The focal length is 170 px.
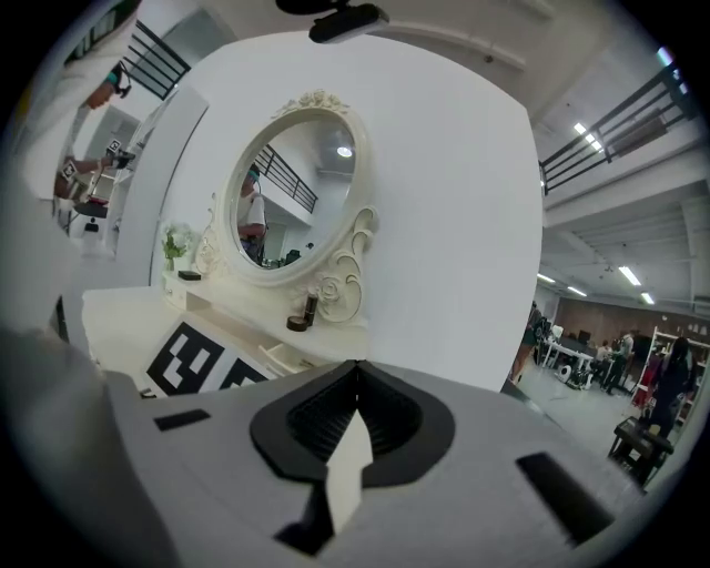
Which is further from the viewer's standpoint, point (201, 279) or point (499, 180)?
point (201, 279)

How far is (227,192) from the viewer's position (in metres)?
0.467

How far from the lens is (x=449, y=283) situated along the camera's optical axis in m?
0.436

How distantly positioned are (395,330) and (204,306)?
0.648 m

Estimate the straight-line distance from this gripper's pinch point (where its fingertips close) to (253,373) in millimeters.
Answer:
76

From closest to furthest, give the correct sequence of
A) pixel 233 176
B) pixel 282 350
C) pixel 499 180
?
pixel 282 350 → pixel 499 180 → pixel 233 176

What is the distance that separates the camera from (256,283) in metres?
0.455

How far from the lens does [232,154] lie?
46.1 cm

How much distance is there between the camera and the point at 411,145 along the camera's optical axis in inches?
16.34

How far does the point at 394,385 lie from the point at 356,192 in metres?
0.431

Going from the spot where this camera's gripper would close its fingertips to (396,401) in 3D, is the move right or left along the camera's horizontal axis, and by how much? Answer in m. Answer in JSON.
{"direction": "right", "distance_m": 0.026}

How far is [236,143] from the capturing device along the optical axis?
46.2 cm

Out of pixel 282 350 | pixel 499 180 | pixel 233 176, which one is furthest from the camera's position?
pixel 233 176

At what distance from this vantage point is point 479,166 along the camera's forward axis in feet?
1.331

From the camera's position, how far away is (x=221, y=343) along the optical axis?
0.308 feet

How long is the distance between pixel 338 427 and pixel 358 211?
0.415 metres

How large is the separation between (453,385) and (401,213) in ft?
1.431

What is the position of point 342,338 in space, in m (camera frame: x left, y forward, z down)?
(0.035, 0.377, 0.140)

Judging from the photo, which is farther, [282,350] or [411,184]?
[411,184]

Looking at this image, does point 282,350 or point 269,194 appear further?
point 269,194

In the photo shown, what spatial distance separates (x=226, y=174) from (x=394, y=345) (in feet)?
2.692

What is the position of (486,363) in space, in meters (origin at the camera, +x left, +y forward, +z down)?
(-0.425, 0.434, 0.278)

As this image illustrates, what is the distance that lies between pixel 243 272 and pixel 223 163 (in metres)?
0.465

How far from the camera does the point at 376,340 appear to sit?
1.511 ft

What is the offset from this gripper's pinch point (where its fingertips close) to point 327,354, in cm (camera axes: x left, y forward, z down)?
(4.8, 18.6, 8.7)

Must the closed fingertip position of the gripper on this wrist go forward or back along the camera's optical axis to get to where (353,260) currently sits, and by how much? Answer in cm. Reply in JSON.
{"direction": "forward", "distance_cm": 30.7}

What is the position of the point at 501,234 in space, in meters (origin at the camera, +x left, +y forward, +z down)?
(-0.451, 0.415, -0.139)
